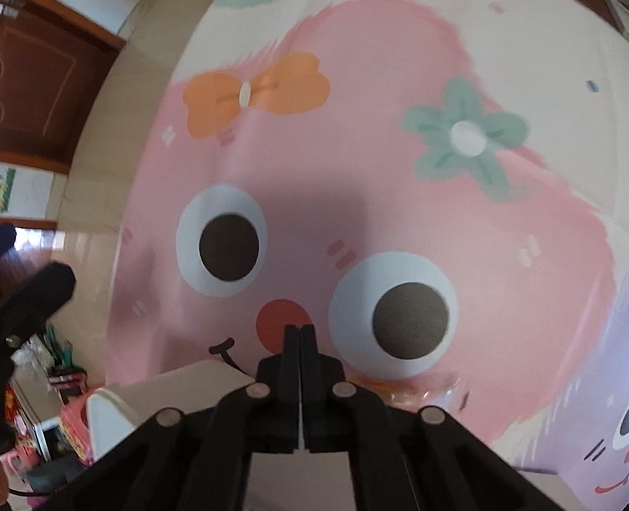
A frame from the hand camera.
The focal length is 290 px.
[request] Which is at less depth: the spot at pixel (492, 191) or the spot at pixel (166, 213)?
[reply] the spot at pixel (492, 191)
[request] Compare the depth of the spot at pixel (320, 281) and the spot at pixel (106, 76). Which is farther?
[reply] the spot at pixel (106, 76)
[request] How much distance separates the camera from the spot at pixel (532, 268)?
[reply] 4.8 inches
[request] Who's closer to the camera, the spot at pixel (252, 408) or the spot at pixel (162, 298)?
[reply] the spot at pixel (252, 408)
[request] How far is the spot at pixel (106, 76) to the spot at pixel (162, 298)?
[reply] 72.4 inches
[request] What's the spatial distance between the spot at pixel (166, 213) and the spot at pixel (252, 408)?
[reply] 6.0 inches
